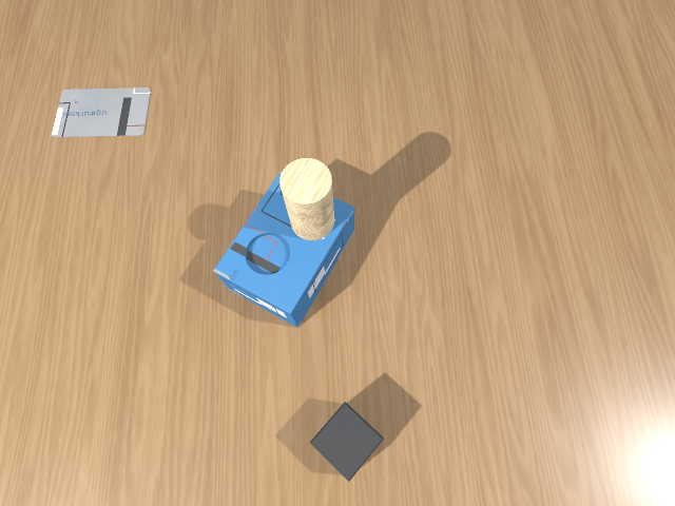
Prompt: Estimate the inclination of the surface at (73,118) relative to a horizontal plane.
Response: 0 deg

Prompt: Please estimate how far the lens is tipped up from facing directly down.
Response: 20 deg

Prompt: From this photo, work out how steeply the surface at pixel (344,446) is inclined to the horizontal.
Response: 0 deg

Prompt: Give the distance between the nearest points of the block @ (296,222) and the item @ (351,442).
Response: 67 mm

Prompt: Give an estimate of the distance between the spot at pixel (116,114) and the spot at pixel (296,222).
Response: 245 mm

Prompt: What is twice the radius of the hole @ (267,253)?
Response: 32 mm

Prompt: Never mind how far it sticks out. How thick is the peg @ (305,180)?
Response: 32 mm

